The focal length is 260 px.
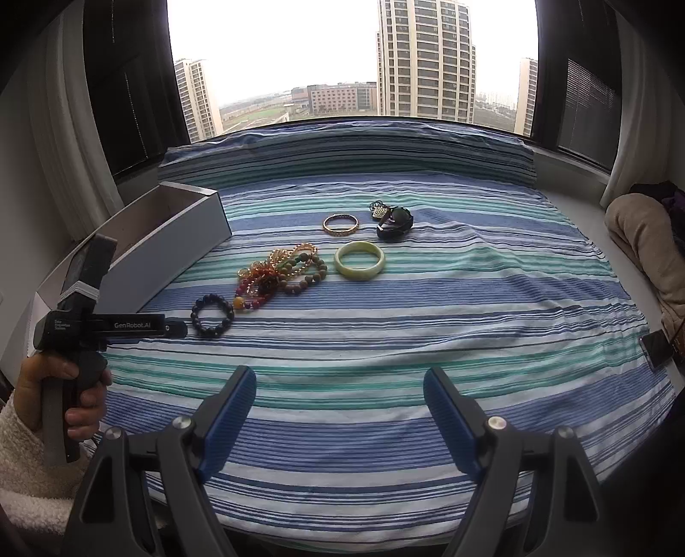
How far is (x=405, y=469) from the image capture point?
0.195 m

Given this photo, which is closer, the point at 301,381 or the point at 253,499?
the point at 253,499

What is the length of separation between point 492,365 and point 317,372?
20.0 centimetres

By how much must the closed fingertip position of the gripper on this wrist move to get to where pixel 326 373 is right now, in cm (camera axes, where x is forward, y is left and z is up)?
(14.4, 1.5, -4.6)

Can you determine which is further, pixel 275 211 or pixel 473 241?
pixel 275 211

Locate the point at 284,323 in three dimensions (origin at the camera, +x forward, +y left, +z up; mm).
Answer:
(324, 70, -35)

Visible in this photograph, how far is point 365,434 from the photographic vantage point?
0.224 meters

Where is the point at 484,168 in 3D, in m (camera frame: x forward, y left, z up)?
(0.618, -0.423, 0.373)

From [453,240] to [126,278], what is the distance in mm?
559

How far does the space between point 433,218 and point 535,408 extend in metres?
0.383

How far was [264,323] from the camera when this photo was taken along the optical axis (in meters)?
0.326

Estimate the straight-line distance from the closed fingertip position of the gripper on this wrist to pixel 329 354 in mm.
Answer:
165

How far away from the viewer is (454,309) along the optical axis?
32.0 cm

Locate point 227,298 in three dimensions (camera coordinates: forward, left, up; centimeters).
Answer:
(36.1, 16.4, -0.4)

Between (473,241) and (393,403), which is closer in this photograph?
(393,403)

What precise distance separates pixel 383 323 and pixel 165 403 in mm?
289

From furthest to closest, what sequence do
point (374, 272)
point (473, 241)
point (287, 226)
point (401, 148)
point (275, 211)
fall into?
point (401, 148) → point (275, 211) → point (287, 226) → point (473, 241) → point (374, 272)

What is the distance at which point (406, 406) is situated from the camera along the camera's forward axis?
24.0 centimetres

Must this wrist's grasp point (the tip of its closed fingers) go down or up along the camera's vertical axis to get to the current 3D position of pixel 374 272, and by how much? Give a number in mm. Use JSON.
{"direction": "up", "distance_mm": 70}

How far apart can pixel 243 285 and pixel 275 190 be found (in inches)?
13.92

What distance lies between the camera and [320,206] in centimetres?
53.3

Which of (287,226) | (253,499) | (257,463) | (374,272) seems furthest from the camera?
(287,226)

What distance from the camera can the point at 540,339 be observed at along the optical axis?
27.0 cm

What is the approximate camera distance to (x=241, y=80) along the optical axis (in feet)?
1.988

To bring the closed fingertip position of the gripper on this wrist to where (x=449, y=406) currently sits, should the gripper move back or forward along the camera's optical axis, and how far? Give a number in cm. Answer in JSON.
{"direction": "back", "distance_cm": 4.6}

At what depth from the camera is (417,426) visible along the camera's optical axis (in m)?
0.224

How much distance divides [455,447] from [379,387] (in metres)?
0.187
